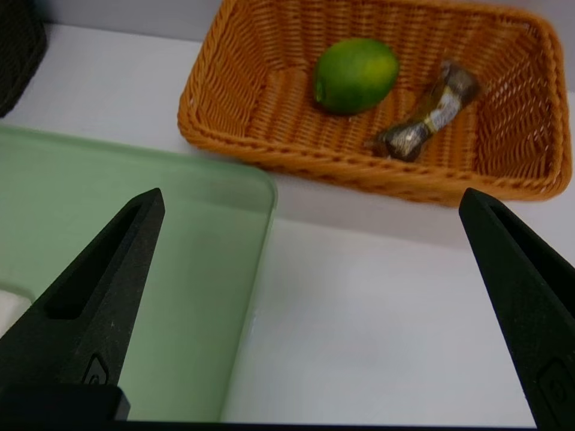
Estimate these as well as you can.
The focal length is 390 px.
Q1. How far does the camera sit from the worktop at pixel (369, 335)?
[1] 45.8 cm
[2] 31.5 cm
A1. [2] 31.5 cm

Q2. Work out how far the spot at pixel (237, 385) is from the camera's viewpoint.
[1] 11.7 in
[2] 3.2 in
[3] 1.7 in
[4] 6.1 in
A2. [1] 11.7 in

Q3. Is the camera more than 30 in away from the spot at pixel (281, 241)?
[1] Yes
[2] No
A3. [2] No

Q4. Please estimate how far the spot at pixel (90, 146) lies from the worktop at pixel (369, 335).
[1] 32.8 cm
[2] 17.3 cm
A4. [1] 32.8 cm

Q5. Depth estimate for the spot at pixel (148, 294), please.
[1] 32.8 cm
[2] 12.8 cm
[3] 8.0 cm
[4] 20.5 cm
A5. [1] 32.8 cm

